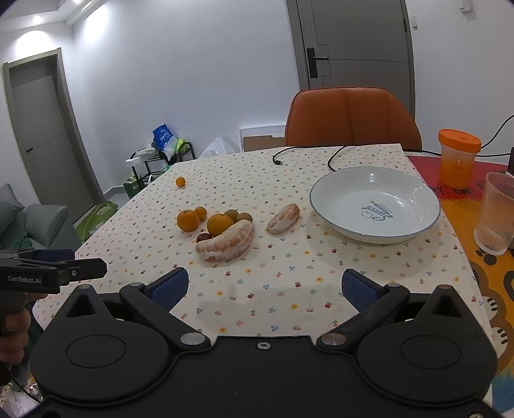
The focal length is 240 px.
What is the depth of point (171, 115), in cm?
186.0
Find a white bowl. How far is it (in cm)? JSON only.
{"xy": [375, 205], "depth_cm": 35.7}
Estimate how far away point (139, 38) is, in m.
1.482
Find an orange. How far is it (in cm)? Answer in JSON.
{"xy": [188, 221], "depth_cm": 37.5}
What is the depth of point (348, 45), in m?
1.283
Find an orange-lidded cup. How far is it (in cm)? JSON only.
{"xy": [459, 147], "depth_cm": 32.3}
